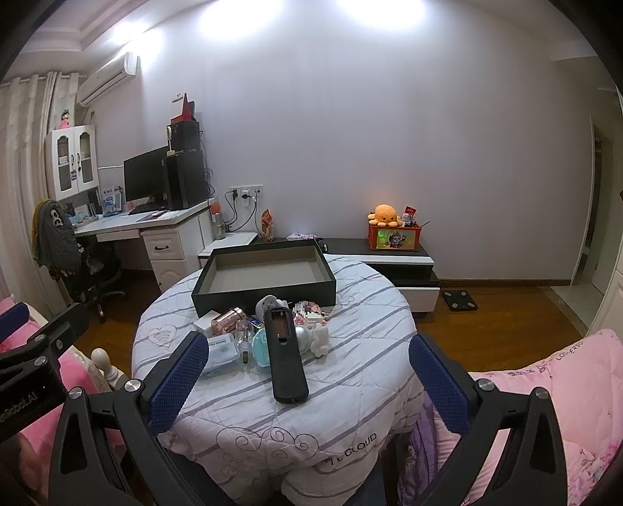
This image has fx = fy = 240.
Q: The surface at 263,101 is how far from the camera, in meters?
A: Roughly 1.32 meters.
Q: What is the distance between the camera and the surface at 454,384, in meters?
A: It's about 0.07 meters away.
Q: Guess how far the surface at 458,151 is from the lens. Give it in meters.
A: It's roughly 1.31 meters from the lens.
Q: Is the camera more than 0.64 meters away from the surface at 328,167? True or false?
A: True.
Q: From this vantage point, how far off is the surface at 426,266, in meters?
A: 1.33 meters from the camera.
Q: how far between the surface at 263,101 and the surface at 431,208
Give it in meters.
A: 1.38 meters or so.
